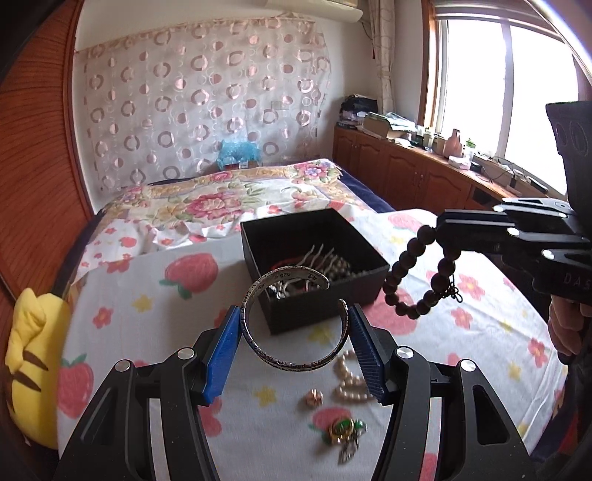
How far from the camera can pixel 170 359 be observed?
68mm

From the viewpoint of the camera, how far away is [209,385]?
65 mm

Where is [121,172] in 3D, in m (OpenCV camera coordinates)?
(-1.541, -0.701, 1.496)

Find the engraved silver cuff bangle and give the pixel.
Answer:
(286, 320)

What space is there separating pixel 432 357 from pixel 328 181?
1.202 meters

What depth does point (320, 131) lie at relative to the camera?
2.022 meters

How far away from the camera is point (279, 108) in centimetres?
175.5

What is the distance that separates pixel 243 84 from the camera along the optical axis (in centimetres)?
152.1

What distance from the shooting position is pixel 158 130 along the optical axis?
4.788 ft

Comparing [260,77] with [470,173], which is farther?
[260,77]

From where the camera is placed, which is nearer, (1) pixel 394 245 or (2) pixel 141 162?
(1) pixel 394 245

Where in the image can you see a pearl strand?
[351, 381]

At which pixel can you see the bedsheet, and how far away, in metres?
(148, 333), 0.198 metres

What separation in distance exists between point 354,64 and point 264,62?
0.924 meters

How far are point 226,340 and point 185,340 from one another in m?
0.146

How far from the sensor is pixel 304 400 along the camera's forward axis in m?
0.162

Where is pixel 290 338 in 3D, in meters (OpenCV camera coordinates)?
(-0.005, 0.085, 0.212)

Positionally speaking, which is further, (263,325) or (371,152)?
(371,152)

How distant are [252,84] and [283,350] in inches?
81.57

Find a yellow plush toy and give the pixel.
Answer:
(31,355)

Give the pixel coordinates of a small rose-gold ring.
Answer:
[313,398]

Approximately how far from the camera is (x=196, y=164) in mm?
1795

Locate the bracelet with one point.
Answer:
(417,274)
